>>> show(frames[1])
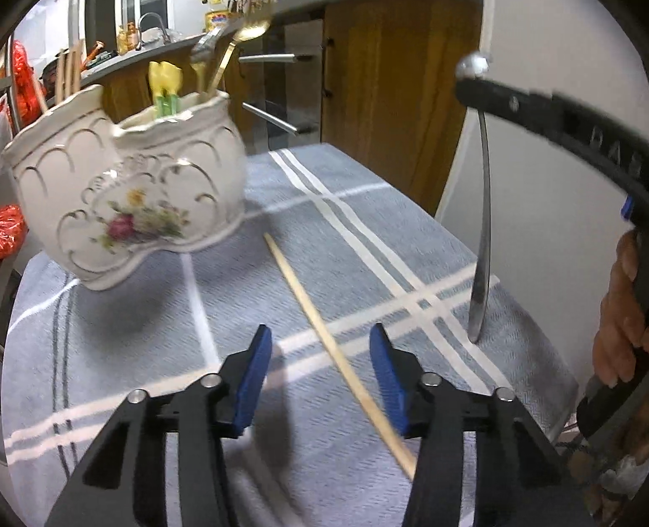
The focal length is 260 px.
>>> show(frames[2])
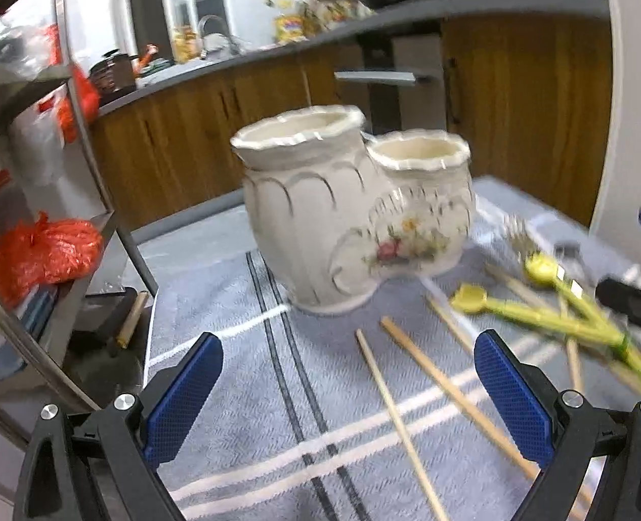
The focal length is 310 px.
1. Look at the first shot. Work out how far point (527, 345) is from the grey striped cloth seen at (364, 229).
14.6 cm
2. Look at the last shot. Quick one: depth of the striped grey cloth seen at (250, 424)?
16.8 cm
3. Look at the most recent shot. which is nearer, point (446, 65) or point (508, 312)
point (508, 312)
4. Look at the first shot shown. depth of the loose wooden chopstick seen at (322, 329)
13.5 cm
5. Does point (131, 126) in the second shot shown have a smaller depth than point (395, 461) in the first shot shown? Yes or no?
no
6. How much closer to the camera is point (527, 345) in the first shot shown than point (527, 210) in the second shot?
16.4 cm
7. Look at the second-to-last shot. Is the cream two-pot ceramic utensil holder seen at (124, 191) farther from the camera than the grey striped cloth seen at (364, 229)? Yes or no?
no
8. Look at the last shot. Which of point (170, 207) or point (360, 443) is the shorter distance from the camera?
point (360, 443)
